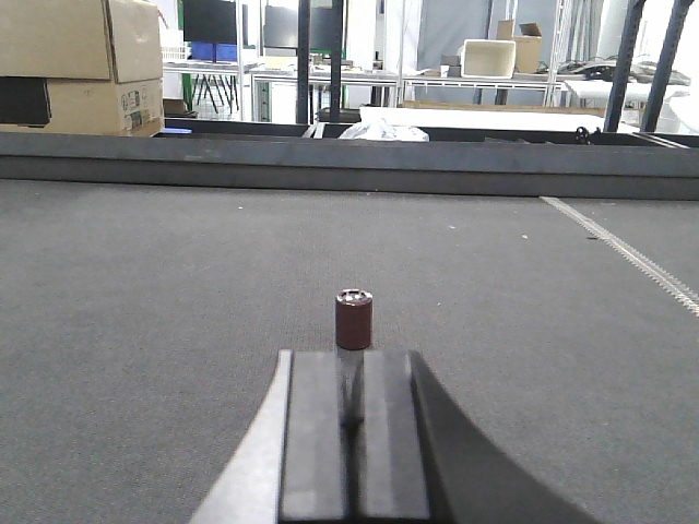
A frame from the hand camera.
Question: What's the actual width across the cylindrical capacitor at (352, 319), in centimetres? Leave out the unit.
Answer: 2.9

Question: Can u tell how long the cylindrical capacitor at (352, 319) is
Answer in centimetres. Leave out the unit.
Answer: 4.9

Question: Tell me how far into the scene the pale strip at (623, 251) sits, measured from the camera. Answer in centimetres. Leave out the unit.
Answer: 67.3

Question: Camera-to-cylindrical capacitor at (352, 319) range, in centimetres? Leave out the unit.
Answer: 43.3

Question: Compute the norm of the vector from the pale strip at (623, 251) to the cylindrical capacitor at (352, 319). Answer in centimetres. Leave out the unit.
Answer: 41.9

